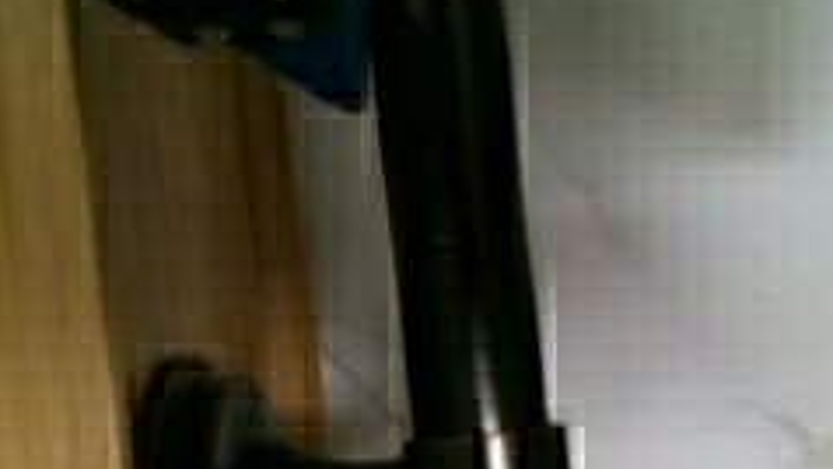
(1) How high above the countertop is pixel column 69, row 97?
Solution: 13.1 centimeters
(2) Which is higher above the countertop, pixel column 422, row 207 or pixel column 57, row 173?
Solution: pixel column 57, row 173
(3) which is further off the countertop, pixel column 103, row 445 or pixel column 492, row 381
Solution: pixel column 103, row 445
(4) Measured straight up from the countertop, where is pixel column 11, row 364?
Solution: 13.2 centimeters
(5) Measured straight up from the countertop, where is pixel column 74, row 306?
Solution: 13.2 centimeters
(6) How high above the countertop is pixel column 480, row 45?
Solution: 8.9 centimeters
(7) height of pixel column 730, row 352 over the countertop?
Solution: 0.0 centimeters
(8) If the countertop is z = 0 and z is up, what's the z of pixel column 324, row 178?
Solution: 0.0 centimeters
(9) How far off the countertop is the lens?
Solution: 25.0 centimeters
